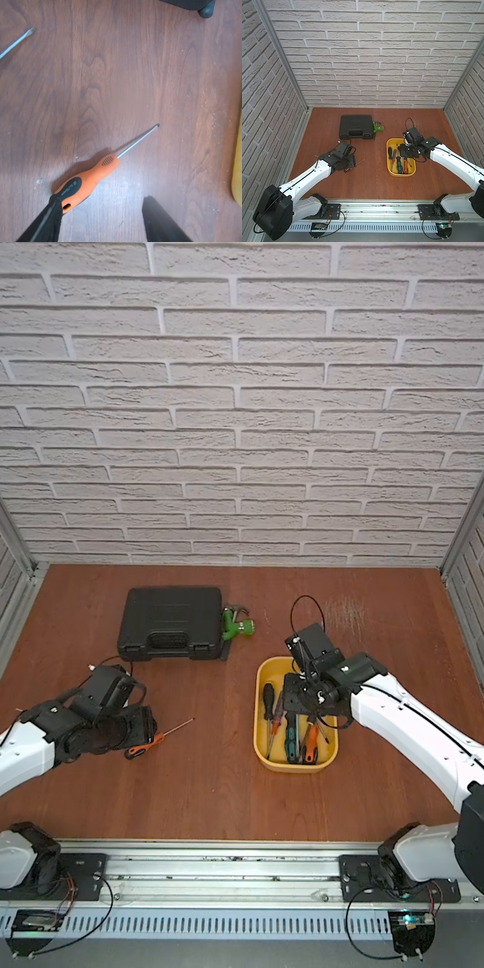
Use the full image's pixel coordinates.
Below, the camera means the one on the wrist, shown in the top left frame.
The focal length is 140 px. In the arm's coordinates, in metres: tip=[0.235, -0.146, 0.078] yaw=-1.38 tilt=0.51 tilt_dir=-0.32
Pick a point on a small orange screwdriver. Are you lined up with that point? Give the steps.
Small orange screwdriver: at (87, 180)
Going straight down, the gripper lands at: (91, 174)
Offset right in the picture ≈ -0.004 m
Offset up in the picture ≈ -0.004 m
Picture right, in the arm's axes = (cos(yaw), sin(yaw)) = (cos(-1.38), sin(-1.38)) = (0.190, -0.982)
Picture up, in the arm's axes = (-sin(yaw), cos(yaw)) = (0.982, 0.190)
Move = offset right · picture right + offset up · picture up = -0.004 · (0.190, -0.982) + (-0.004) · (0.982, 0.190) = (-0.005, 0.003) m
Goal = tip + move = (0.235, -0.146) + (-0.005, 0.003) = (0.230, -0.143) m
Distance to move = √((-0.005)² + 0.003²) = 0.006 m
Lined up (within 0.02 m)? 0.006 < 0.02, so yes
